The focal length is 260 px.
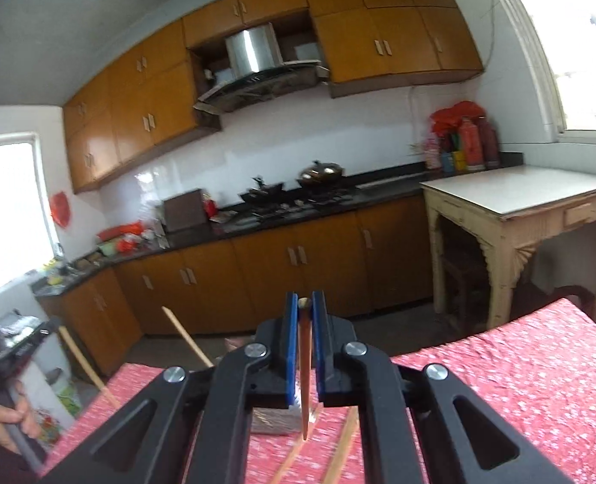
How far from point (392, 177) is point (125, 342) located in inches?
93.97

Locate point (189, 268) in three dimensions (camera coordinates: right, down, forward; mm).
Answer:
(-692, 170, 1572)

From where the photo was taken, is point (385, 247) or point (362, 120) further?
point (362, 120)

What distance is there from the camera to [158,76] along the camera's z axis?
1402mm

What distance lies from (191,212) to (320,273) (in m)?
1.166

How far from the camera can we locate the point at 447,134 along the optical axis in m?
1.513

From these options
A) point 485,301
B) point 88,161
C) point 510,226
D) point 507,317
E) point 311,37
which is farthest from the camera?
point 88,161

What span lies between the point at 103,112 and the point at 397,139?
2.354 metres

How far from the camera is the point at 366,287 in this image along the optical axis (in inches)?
58.33

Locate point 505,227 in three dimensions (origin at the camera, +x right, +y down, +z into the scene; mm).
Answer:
(550, -34, 540)

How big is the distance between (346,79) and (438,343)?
60.84 inches

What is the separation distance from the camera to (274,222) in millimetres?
1428

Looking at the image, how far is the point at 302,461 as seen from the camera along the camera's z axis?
0.289 meters

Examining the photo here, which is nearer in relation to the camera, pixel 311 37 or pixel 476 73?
pixel 476 73

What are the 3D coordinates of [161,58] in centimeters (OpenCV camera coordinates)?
(-99.1, -130.2, 135.7)

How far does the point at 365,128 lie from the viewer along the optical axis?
1.710 m

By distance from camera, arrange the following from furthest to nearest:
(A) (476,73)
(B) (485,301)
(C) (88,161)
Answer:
(C) (88,161) → (A) (476,73) → (B) (485,301)

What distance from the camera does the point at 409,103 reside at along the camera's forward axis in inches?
63.17

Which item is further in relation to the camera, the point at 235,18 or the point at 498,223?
the point at 235,18

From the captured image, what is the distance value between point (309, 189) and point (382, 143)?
0.668m

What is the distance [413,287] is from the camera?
57.10 inches

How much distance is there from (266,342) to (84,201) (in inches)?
111.03

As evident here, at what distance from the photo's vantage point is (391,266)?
1.423m
